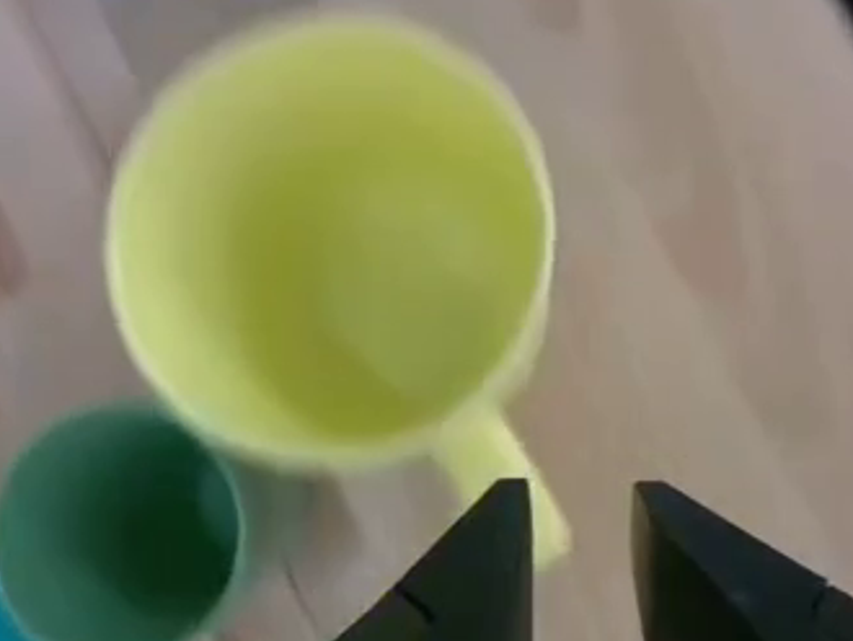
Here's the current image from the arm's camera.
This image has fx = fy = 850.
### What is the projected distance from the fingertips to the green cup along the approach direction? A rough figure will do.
19 centimetres

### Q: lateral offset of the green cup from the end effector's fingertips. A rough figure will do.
Left 17 centimetres

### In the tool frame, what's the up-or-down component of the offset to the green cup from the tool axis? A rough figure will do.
Down 13 centimetres

